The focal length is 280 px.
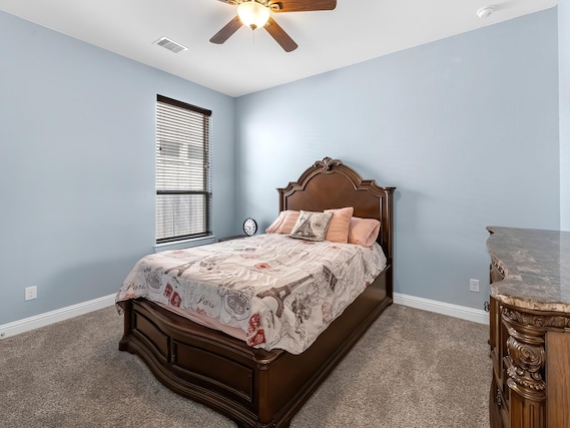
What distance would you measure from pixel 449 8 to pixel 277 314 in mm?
2874

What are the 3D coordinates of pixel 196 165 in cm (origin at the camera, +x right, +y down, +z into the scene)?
(-130, -71, 431)

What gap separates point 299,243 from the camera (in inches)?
117

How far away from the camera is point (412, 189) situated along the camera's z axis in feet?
10.1

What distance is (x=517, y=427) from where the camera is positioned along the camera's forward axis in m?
0.76

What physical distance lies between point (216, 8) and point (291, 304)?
2.50 metres

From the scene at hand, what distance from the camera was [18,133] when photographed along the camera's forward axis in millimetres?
2700

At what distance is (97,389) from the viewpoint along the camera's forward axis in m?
1.90

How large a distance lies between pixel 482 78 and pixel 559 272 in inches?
99.5

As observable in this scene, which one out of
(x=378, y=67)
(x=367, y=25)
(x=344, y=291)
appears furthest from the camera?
(x=378, y=67)

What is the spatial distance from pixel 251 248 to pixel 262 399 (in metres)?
1.47

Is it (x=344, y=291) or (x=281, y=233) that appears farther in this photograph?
(x=281, y=233)

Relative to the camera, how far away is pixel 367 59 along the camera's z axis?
11.0 feet

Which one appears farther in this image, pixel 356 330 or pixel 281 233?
pixel 281 233

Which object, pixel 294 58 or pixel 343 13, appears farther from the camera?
pixel 294 58

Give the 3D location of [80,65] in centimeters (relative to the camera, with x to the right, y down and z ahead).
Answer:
(-210, -153, 306)

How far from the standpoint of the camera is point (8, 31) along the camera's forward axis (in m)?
2.64

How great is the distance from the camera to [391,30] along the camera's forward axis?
274cm

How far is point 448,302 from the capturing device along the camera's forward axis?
2.90 m

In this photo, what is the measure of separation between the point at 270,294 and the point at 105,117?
9.63 feet

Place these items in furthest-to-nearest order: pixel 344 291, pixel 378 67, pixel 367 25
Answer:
pixel 378 67
pixel 367 25
pixel 344 291

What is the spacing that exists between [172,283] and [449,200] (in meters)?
2.68

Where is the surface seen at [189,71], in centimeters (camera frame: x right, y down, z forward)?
(-122, -184, 376)
